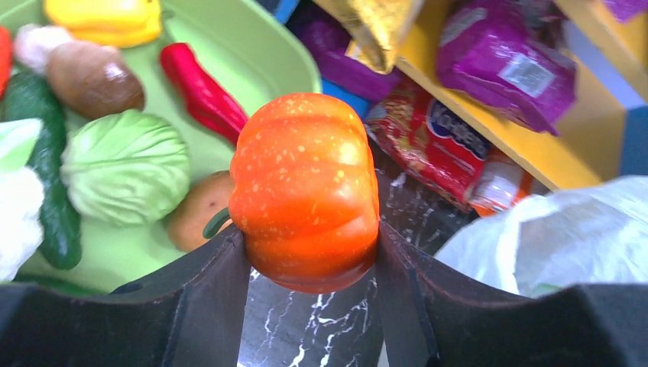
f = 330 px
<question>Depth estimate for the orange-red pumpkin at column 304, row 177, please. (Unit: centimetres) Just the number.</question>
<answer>11</answer>
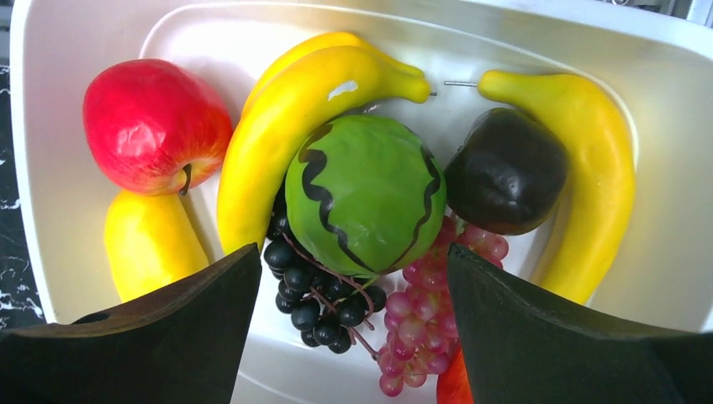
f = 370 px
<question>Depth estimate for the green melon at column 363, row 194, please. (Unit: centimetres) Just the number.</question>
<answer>16</answer>
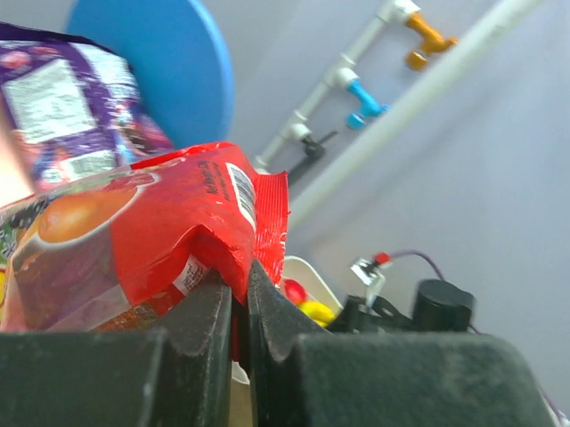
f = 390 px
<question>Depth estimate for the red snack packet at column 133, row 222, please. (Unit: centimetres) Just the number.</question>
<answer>12</answer>
